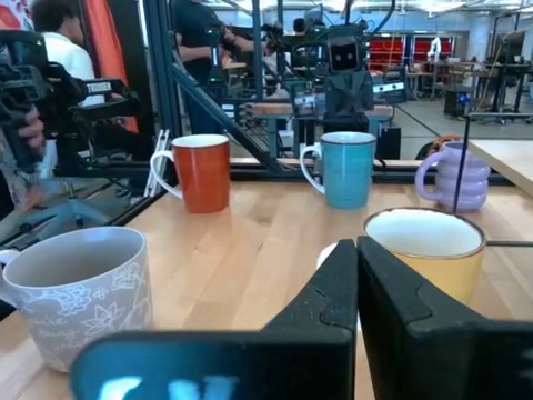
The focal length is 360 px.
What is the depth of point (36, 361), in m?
0.308
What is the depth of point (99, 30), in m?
3.323
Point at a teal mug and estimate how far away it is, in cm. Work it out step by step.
Position in the image: (348, 167)
Edge pixels: (331, 206), (339, 132)
Span in the image = sqrt((339 - 331)^2 + (206 - 132)^2) = 74 px
Physical span: about 13.0 cm
Depth = focal length * physical span / span in the image = 360 * 13.0 / 74 = 63.2 cm
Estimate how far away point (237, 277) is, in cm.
43.0
